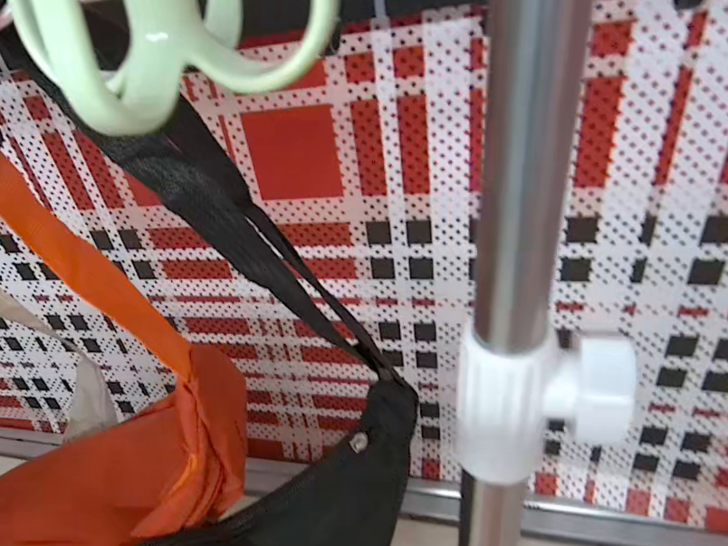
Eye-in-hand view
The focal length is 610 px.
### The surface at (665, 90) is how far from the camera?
Around 399 mm.

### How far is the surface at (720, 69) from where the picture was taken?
Estimated at 387 mm.

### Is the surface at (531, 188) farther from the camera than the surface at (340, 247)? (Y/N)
N

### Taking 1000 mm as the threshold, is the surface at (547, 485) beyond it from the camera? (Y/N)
N

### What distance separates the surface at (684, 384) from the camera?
It's roughly 531 mm from the lens.

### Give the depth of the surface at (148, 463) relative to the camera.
Around 373 mm.

